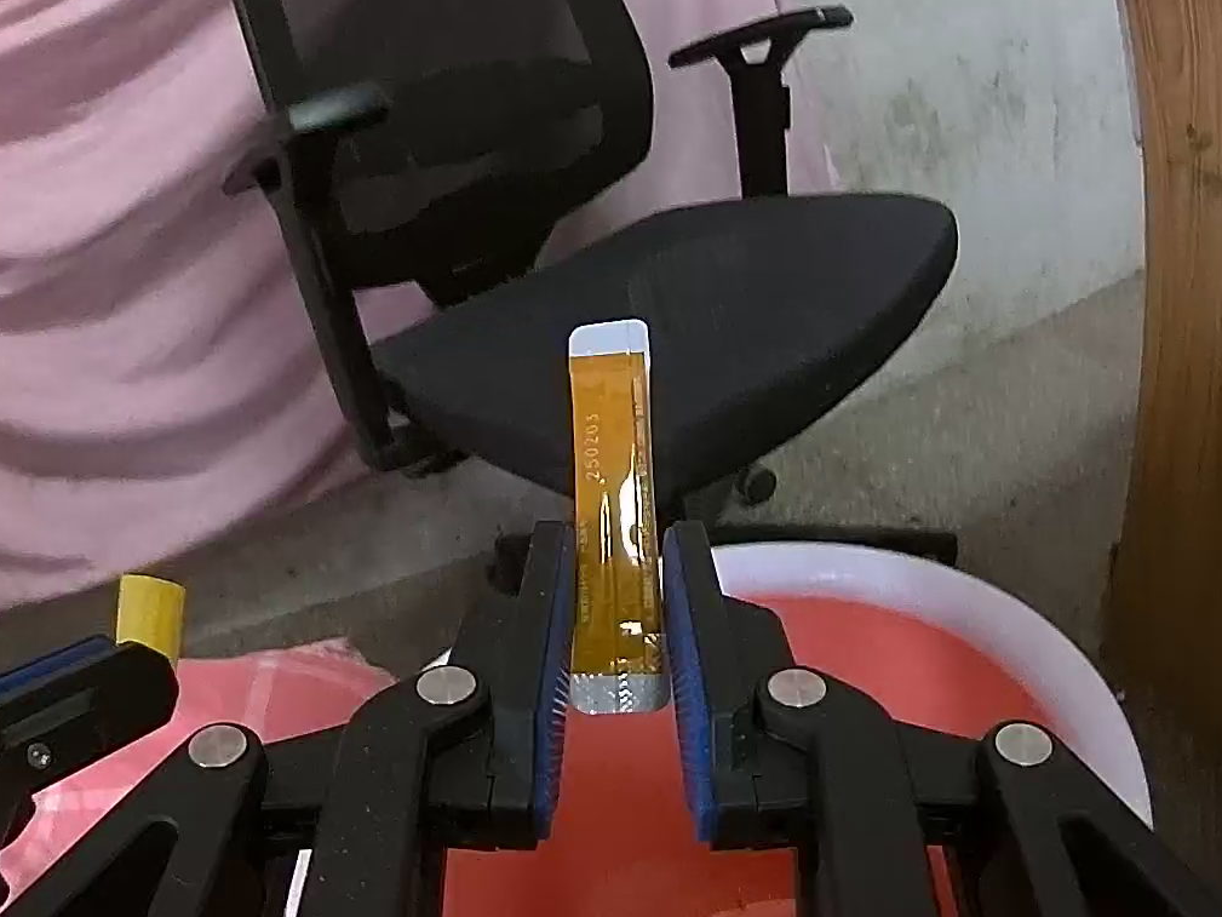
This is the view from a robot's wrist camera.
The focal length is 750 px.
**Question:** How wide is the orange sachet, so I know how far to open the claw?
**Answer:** 1.4 cm.

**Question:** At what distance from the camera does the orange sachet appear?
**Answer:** 12.6 cm.

